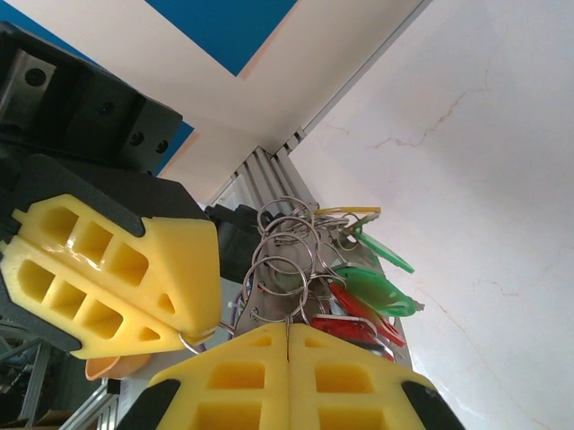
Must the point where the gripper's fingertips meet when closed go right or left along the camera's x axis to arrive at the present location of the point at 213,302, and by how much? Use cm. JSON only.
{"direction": "left", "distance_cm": 2.4}

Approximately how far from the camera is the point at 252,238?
396 mm

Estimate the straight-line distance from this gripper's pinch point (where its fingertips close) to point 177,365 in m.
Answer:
0.034

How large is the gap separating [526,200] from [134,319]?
34.7 cm

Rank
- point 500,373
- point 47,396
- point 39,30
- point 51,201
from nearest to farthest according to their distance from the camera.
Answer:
point 51,201 < point 500,373 < point 39,30 < point 47,396

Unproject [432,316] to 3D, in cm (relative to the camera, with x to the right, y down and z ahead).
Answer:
(14.1, 9.7, 33.6)

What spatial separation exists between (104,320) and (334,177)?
43.9cm

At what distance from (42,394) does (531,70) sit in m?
3.753

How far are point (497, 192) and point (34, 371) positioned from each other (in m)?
3.806

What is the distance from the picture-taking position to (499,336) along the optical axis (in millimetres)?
291

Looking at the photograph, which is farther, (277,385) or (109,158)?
(109,158)

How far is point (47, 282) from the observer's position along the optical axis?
4.33 inches

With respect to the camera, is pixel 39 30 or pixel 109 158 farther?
pixel 39 30

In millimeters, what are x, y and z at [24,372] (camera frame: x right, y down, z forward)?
(-2292, 1385, 3071)

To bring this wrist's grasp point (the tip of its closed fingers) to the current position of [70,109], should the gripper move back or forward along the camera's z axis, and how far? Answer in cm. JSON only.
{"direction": "forward", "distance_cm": 3.0}

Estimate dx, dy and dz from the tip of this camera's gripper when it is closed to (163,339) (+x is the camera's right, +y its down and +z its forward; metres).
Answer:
(-0.037, 0.003, 0.009)

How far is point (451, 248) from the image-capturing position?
0.351 m

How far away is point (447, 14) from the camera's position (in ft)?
1.642

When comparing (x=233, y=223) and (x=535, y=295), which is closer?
(x=535, y=295)

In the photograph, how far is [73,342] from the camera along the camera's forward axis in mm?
106

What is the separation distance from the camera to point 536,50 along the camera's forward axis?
1.241 ft

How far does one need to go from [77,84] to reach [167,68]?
50.9 centimetres

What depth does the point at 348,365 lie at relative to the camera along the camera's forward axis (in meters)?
0.071

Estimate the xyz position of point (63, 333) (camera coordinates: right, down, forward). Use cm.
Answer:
(-6.8, 3.6, 10.6)

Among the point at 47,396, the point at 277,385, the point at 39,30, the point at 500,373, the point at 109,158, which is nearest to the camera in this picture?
the point at 277,385

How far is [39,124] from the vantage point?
0.118 m

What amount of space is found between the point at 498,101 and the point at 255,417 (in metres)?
0.435
